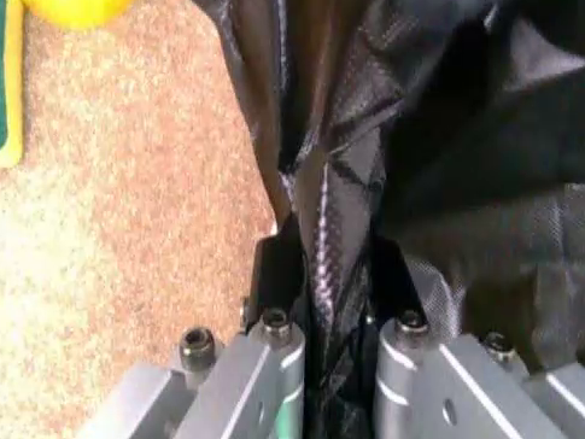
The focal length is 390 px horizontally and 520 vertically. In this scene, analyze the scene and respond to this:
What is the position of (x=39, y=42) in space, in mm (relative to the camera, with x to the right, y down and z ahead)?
(-213, -112, 327)

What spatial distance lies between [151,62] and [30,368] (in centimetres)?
21.0

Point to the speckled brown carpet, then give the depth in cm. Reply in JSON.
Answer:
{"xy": [83, 241], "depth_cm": 31.3}

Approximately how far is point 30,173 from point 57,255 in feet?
0.181

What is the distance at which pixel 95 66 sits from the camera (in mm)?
334

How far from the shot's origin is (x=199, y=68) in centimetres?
35.4

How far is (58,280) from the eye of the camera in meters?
0.305

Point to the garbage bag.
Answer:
(481, 142)

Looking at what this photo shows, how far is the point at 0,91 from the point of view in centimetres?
29.9

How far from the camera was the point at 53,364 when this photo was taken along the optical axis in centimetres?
29.5

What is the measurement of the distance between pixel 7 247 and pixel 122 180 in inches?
3.69

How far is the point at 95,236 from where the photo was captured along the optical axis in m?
0.316

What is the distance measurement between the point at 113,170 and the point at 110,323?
3.76 inches

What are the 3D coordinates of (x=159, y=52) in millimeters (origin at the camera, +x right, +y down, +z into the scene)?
(-117, -111, 347)

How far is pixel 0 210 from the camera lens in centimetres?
30.2

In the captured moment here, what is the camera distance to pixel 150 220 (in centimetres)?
32.9
